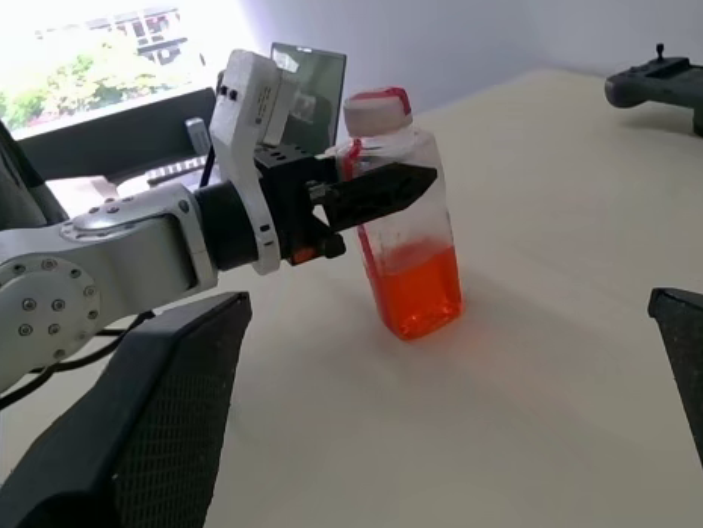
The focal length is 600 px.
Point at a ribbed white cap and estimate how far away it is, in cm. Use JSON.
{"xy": [374, 111], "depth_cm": 34.2}
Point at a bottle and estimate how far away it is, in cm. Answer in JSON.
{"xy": [407, 245], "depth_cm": 37.4}
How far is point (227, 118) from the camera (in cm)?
30.7
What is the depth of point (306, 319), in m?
0.452
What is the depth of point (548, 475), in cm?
29.1
